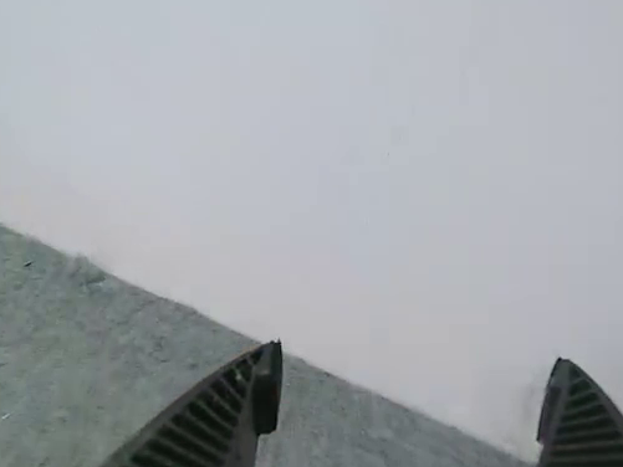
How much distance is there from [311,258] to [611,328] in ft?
0.635

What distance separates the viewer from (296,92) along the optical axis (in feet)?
1.157

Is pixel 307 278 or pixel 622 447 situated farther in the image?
pixel 307 278

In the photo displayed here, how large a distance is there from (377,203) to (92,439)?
22.3 centimetres

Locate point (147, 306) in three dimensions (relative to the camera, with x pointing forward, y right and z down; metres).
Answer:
(0.453, -0.130, 0.058)

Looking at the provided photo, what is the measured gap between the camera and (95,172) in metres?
0.454

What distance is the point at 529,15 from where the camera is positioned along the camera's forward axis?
28.4 cm

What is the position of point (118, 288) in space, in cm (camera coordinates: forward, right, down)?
(46.8, -15.7, 4.5)

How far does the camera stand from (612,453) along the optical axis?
85 mm

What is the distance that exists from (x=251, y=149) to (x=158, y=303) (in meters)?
0.159

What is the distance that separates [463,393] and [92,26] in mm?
361

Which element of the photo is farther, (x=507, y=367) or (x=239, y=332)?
(x=239, y=332)

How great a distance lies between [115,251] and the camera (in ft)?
1.561

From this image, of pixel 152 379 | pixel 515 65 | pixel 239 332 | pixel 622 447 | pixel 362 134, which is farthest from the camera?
pixel 239 332

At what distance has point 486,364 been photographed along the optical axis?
36.2 centimetres

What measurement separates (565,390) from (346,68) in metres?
0.265

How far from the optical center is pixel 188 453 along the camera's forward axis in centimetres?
9.1

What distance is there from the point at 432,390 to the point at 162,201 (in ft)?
0.800

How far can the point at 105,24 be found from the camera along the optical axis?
39.9 centimetres

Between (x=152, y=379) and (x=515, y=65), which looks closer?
(x=515, y=65)

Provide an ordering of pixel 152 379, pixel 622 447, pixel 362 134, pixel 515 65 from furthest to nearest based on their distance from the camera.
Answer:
pixel 152 379 > pixel 362 134 > pixel 515 65 > pixel 622 447

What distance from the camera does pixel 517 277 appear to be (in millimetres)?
331

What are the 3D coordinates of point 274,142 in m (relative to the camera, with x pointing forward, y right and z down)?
(0.373, -0.024, -0.060)
